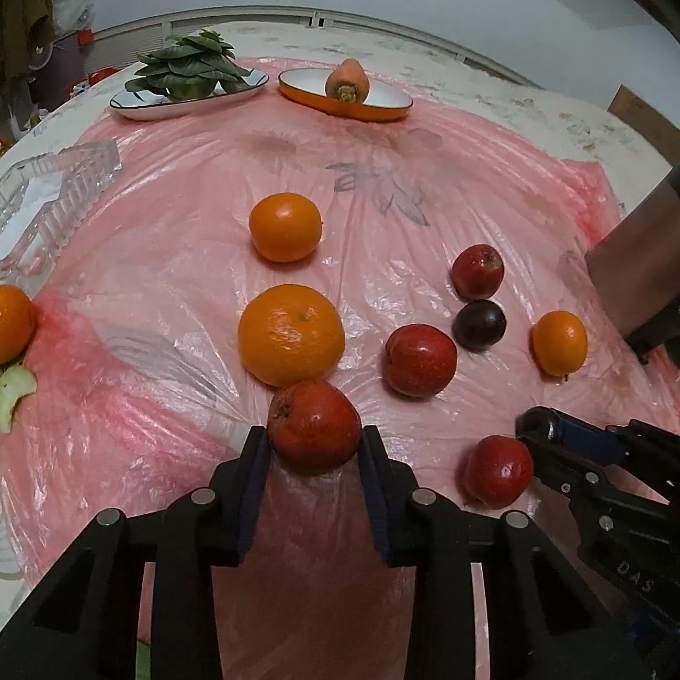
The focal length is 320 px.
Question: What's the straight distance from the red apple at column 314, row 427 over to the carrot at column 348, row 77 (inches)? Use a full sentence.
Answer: A straight line from the red apple at column 314, row 427 to the carrot at column 348, row 77 would be 13.7 in long.

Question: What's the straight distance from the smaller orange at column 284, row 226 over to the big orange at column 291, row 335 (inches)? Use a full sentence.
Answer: A straight line from the smaller orange at column 284, row 226 to the big orange at column 291, row 335 would be 2.4 in long.

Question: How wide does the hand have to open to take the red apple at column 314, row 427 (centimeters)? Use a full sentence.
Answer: Width-wise, the red apple at column 314, row 427 comes in at 3.1 cm.

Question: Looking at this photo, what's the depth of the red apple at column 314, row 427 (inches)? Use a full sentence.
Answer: The distance between the lens and the red apple at column 314, row 427 is 4.0 in.

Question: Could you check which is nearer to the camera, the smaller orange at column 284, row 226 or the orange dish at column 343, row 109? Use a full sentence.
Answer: Looking at the smaller orange at column 284, row 226 and the orange dish at column 343, row 109, the camera sits closer to the smaller orange.

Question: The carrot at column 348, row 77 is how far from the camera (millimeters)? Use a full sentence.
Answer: The carrot at column 348, row 77 appears at a camera distance of 245 mm.

